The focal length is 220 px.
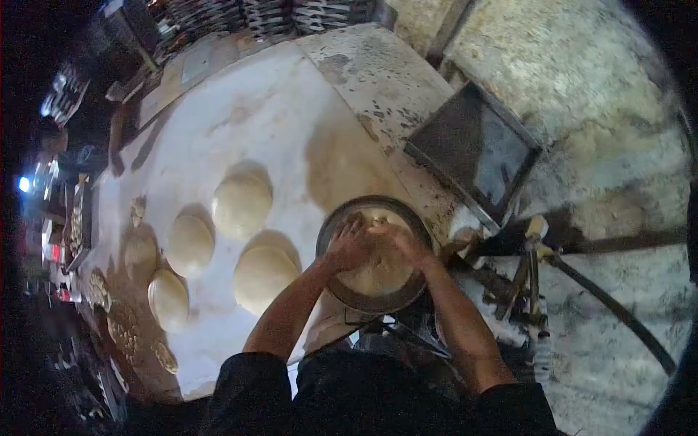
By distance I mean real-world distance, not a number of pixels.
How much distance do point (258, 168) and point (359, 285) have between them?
0.46 m

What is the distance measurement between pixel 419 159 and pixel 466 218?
0.25m

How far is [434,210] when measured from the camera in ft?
2.21

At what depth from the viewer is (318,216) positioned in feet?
1.99

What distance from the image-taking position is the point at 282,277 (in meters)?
0.53

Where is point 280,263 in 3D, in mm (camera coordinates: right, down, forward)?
(-205, 83, 528)

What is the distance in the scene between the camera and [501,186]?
26.91 inches

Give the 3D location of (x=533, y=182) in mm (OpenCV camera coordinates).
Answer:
(723, -205, 734)

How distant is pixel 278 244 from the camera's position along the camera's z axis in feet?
1.76

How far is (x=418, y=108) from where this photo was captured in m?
0.72

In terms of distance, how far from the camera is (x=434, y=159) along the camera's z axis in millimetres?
687

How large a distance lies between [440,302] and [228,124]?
33.79 inches

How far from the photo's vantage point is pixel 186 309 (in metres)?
0.51

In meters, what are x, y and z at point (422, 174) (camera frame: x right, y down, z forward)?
(0.191, -0.178, 0.684)

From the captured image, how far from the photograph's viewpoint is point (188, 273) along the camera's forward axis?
51.1cm
